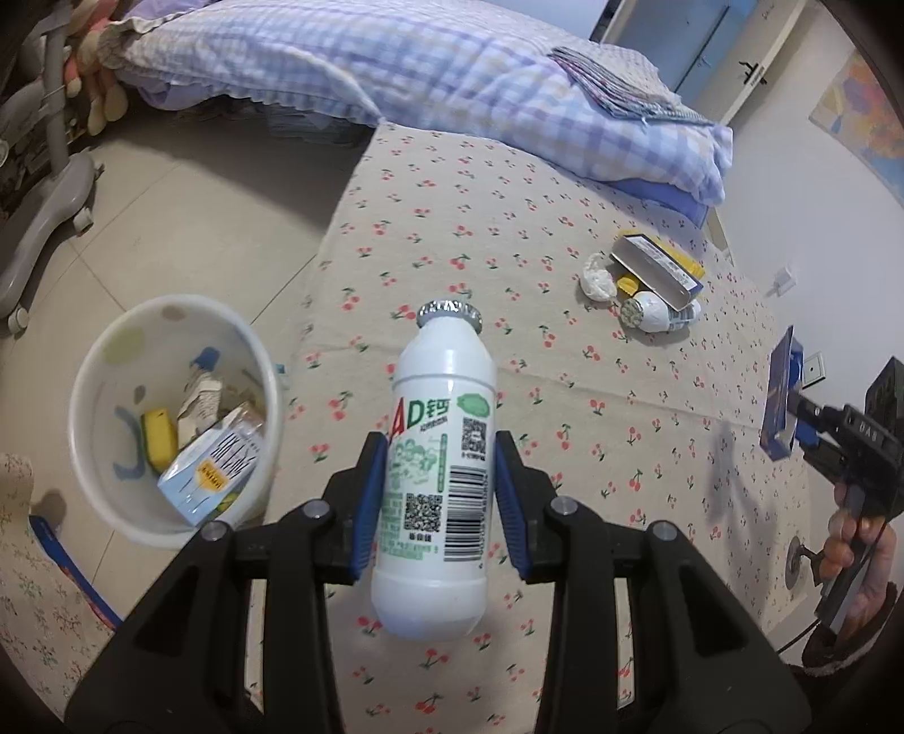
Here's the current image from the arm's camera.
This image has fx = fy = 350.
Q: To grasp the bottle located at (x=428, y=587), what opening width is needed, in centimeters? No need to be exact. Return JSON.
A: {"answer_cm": 3}
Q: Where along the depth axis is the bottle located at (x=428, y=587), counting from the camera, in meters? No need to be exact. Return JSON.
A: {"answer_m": 0.08}
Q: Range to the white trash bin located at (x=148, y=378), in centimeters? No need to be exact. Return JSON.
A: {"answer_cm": 24}
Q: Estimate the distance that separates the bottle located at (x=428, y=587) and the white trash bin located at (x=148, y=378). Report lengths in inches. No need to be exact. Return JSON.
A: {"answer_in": 13}
